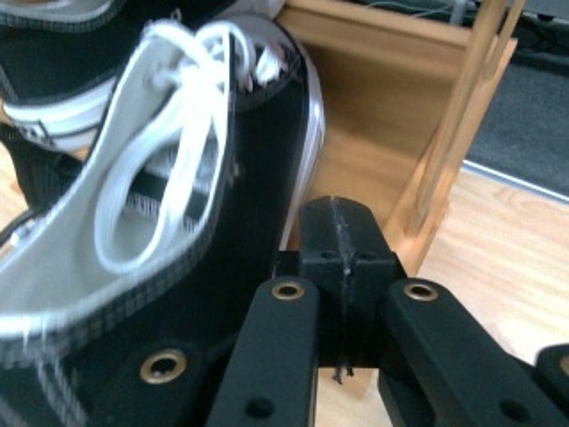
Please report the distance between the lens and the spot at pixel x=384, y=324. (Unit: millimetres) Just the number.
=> 77
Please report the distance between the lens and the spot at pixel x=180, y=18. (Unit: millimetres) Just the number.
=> 241
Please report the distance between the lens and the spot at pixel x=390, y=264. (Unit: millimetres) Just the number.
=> 80
